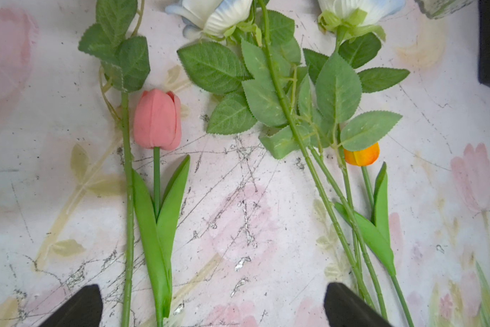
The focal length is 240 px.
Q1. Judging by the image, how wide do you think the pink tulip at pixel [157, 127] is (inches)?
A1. 1.3 inches.

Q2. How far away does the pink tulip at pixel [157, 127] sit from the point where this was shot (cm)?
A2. 17.1 centimeters.

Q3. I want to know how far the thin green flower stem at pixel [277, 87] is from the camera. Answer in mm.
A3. 216 millimeters.

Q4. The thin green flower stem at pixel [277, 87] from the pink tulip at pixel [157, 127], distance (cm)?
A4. 11.6 centimeters.

